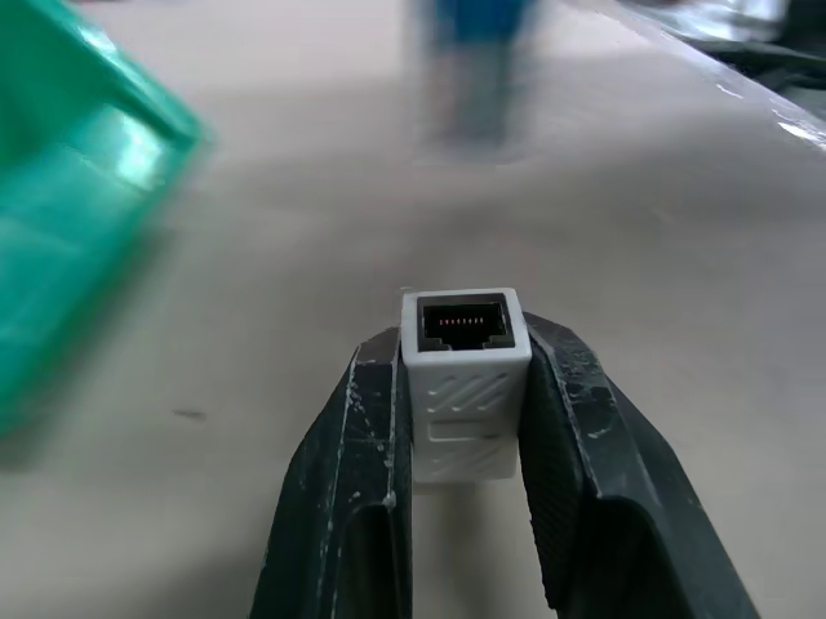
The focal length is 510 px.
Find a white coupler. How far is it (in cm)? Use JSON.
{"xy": [465, 355], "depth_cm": 8.0}
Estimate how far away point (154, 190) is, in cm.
13.9
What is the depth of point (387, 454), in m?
0.062
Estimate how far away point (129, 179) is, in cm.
13.3
